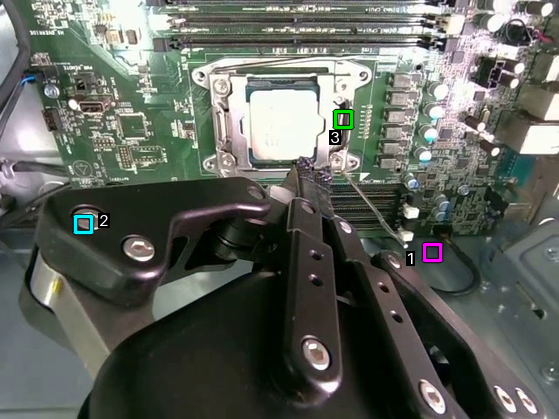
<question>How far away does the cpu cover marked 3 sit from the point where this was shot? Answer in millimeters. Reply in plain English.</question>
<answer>Looks like 210 mm.</answer>
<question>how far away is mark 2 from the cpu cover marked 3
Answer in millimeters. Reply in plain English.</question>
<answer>It comes to 171 mm.</answer>
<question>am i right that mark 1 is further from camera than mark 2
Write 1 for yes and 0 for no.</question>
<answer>1</answer>
